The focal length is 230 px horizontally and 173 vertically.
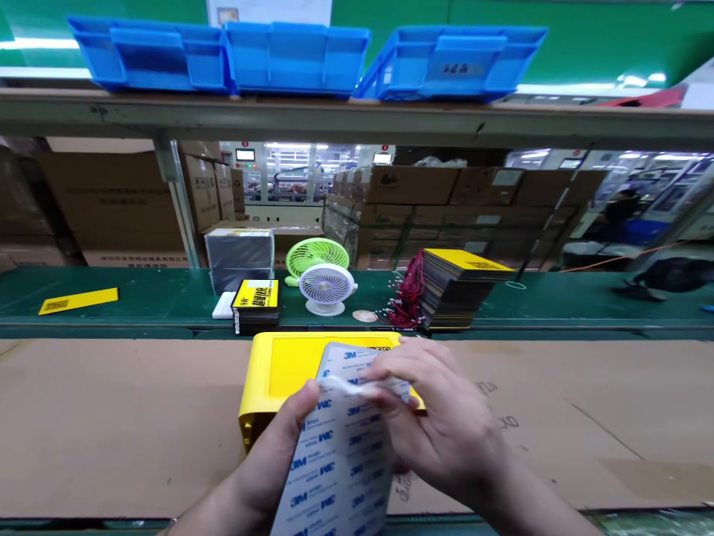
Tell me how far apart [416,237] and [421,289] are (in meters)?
0.56

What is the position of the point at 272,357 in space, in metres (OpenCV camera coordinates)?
(-0.111, 0.158, 0.296)

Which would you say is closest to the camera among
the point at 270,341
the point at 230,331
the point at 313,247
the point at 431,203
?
the point at 270,341

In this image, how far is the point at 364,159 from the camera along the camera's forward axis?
3365 mm

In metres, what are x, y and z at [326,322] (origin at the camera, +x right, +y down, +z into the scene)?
(-0.087, 0.198, 0.654)

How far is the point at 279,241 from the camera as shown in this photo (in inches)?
39.17

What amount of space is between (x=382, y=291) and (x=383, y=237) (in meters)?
0.37

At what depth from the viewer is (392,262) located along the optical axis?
1235 millimetres

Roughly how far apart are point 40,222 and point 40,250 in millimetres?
206

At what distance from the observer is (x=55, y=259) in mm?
774

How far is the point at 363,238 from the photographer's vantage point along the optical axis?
112.9 centimetres

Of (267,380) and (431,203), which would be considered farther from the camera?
(431,203)

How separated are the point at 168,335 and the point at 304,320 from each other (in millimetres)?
355

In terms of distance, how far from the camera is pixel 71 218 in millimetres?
724

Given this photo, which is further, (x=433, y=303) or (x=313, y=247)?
(x=313, y=247)

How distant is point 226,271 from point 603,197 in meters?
8.79

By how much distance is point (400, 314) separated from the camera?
28.86 inches

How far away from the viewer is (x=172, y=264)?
944 millimetres

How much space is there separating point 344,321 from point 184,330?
433mm

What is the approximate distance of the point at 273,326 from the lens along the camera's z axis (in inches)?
21.65

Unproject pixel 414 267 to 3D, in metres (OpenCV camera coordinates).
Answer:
(0.146, -0.003, 0.705)

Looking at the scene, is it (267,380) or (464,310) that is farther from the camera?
(464,310)

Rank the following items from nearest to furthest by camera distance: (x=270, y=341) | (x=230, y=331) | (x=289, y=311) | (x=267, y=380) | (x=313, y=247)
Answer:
(x=267, y=380)
(x=270, y=341)
(x=230, y=331)
(x=289, y=311)
(x=313, y=247)
